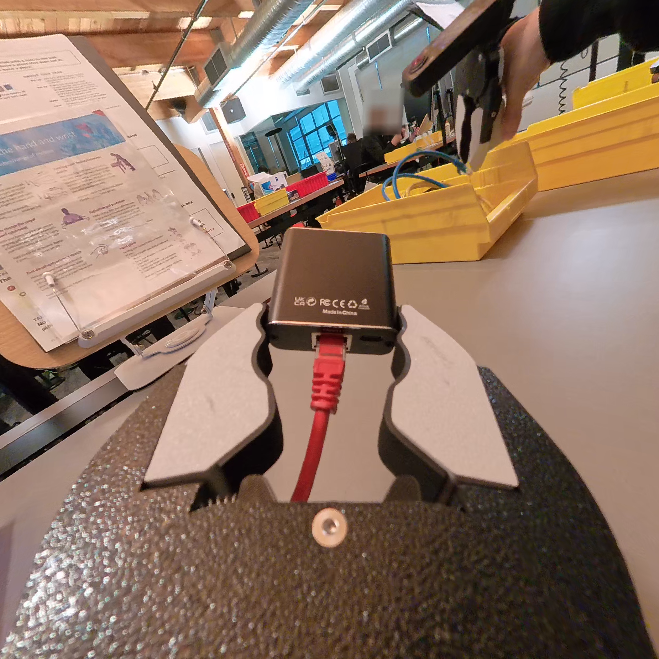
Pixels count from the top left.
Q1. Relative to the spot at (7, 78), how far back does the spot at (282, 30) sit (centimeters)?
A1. 346.1 cm

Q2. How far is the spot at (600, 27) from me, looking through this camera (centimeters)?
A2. 29.8 cm

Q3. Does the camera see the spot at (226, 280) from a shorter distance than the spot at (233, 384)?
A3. no

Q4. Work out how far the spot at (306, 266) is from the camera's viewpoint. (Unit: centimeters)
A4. 12.9 cm

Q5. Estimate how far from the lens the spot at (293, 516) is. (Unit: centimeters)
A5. 5.0 cm

